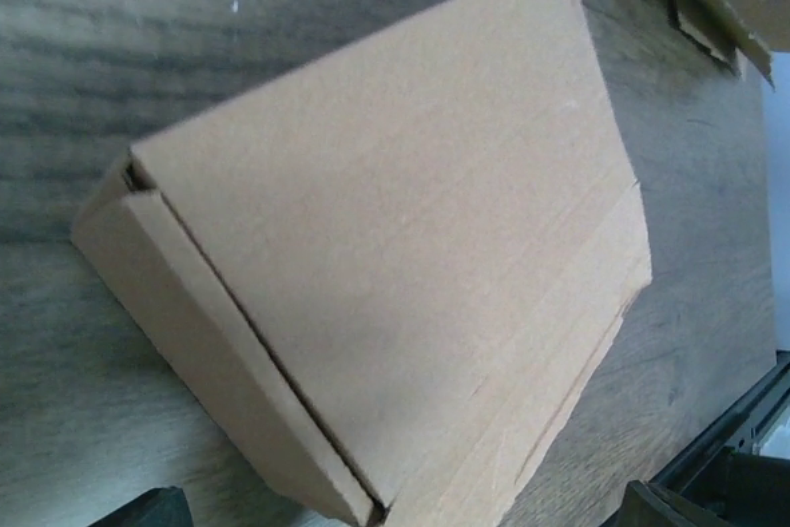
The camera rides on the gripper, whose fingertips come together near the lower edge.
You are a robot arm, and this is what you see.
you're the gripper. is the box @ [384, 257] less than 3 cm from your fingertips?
No
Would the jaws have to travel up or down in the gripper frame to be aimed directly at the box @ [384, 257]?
Up
